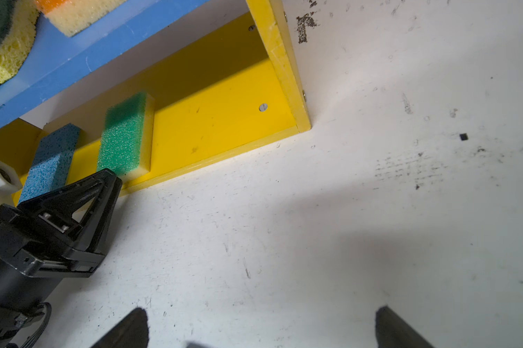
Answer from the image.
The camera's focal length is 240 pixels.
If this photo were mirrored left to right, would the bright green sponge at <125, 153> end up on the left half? no
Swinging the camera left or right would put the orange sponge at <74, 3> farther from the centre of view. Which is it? right
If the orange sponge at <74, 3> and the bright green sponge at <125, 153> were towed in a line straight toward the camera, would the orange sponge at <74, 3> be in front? yes
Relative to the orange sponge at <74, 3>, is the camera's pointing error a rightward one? yes
